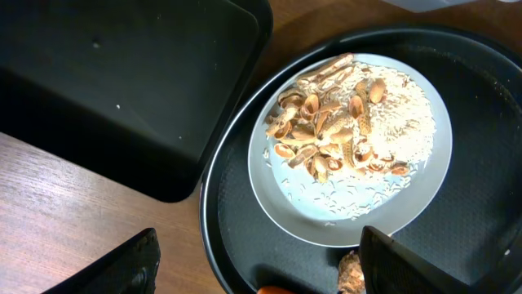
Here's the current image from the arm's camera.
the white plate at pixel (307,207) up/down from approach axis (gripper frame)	down 10.9 cm
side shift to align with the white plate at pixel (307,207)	right 4.8 cm
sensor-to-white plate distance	28.1 cm
